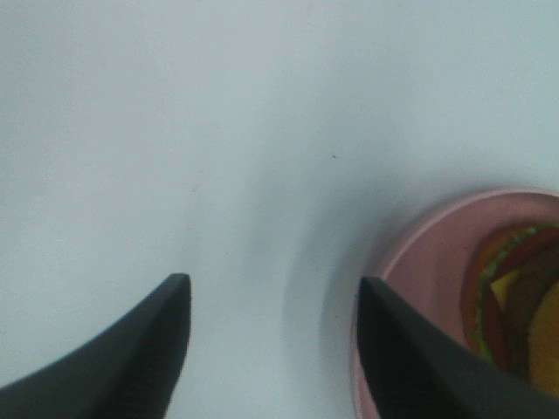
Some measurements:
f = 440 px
Q: Is the pink plate located at <419, 261> on the left or right of the gripper as seen in the photo?
1) right
2) left
A: 1
Q: Would the hand remain short of the pink plate located at <419, 261> following a 100 millimetres forward move along its axis?
1) No
2) Yes
A: 2
Q: if the hand moves 50 millimetres straight ahead, does it still fall short of the burger located at <520, 301>
1) Yes
2) No
A: 1
